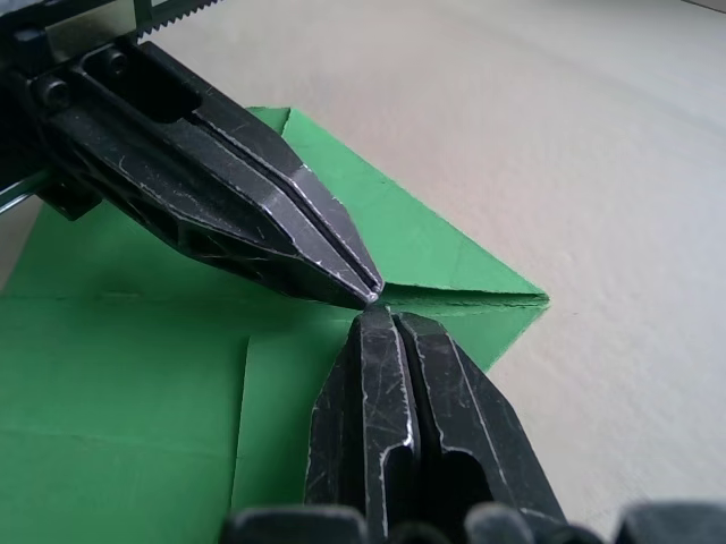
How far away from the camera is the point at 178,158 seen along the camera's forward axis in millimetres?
83

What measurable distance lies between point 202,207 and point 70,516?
0.067 m

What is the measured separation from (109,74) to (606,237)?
0.121 m

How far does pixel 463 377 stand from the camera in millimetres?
69

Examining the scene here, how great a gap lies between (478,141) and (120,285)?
0.108 meters

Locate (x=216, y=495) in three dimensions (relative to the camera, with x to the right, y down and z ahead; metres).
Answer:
(-0.029, 0.045, 0.087)

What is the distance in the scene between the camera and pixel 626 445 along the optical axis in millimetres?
86

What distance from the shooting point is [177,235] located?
8.9 centimetres

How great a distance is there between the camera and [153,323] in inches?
4.25

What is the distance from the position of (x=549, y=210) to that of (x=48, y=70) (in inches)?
4.61

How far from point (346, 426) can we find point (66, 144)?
0.077m

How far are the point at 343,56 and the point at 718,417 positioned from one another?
0.498 feet

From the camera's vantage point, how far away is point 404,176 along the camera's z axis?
128 millimetres

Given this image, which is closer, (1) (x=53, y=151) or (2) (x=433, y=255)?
(1) (x=53, y=151)

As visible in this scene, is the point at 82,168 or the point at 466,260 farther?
the point at 466,260

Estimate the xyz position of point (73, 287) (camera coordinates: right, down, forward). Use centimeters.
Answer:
(-7.7, 0.5, 11.7)

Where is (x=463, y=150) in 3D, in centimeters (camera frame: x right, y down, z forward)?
(3.0, -3.5, 13.2)

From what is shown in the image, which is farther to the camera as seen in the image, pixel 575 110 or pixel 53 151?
pixel 575 110

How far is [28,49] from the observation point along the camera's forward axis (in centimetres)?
7.9

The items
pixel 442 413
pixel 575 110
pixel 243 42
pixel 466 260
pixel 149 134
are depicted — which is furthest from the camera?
pixel 243 42

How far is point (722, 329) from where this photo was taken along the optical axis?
9.7 centimetres

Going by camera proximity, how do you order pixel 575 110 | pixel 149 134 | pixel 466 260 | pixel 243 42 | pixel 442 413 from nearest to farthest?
pixel 442 413, pixel 149 134, pixel 466 260, pixel 575 110, pixel 243 42

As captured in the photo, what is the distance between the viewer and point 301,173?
9.0 centimetres
